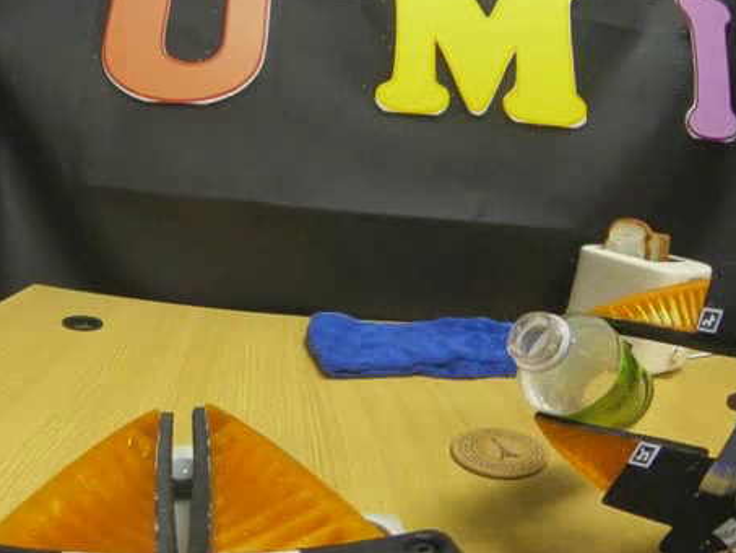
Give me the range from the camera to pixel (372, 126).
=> 747 mm
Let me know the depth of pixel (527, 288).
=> 816 mm
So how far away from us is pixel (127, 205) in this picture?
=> 728 mm
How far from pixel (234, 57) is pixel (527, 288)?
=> 618 mm
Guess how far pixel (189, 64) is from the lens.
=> 711 mm
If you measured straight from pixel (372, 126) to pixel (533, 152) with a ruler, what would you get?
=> 258 mm
